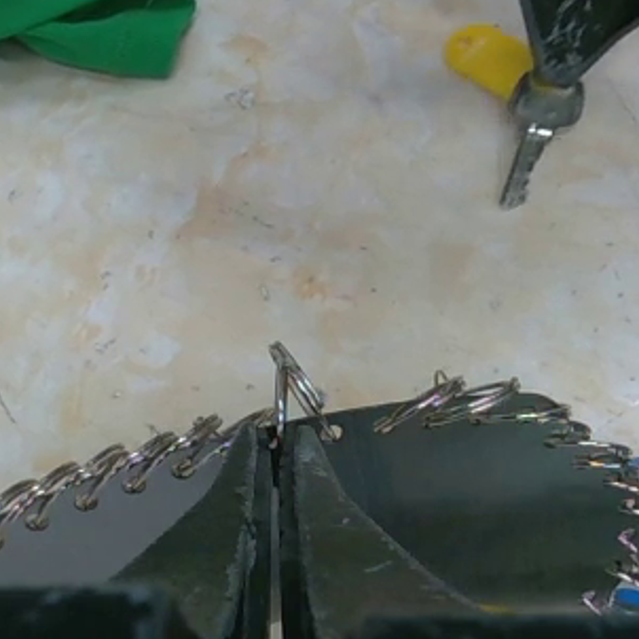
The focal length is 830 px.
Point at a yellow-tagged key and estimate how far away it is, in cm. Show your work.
Location: (483, 53)
Endpoints: (473, 82), (502, 33)
Apparent span = √((502 − 473)² + (82 − 33)²) = 57 px
Physical span ≈ 2.2 cm
Distance = focal length × physical span / apparent span = 830 × 2.2 / 57 = 32.0 cm
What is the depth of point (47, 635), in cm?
3.3
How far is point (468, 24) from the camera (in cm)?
32.2
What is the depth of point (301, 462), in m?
0.123
